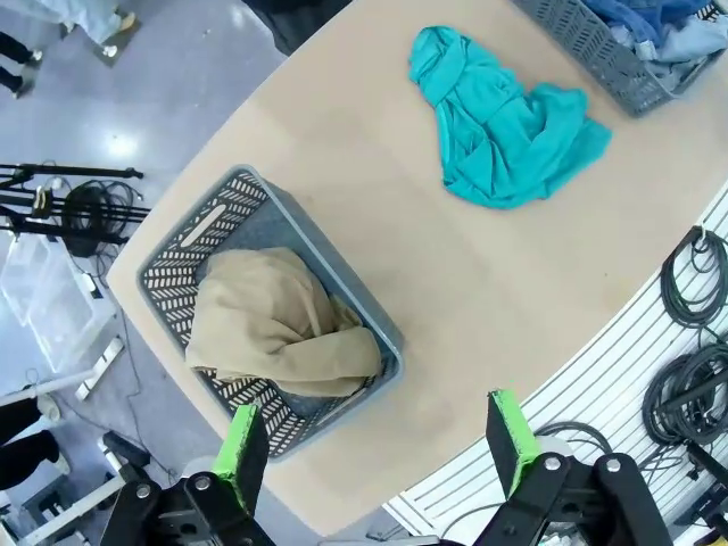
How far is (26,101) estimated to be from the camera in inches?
71.12

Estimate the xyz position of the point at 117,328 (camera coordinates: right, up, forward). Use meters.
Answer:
(-1.151, -0.257, 1.686)

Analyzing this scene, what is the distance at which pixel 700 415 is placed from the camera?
22.20 inches

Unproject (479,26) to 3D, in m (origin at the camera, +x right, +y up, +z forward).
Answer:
(0.168, 0.356, 0.503)

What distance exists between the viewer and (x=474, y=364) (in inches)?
21.05

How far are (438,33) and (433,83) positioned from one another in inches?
3.55

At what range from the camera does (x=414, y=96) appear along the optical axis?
529 mm

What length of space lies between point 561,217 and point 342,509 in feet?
1.792

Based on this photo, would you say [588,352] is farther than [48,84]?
No

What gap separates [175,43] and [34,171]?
93.0 centimetres

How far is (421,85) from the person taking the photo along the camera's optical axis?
0.508 m

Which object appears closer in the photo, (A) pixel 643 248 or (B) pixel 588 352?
(A) pixel 643 248

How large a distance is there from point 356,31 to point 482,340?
480mm

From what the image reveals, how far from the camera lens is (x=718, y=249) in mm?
559

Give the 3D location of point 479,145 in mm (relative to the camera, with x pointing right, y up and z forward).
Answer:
(146, 160, 484)

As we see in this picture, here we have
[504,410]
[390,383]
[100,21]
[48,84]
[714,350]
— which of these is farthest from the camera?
[48,84]

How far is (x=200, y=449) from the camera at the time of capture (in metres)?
1.627

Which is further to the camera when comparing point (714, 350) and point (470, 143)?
point (714, 350)

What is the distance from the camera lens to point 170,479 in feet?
5.519

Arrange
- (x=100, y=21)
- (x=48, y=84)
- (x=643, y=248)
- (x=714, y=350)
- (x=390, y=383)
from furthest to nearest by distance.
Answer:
1. (x=48, y=84)
2. (x=100, y=21)
3. (x=714, y=350)
4. (x=643, y=248)
5. (x=390, y=383)

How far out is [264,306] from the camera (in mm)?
446

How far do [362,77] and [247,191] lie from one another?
0.229m

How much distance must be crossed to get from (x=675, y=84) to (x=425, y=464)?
0.650 metres
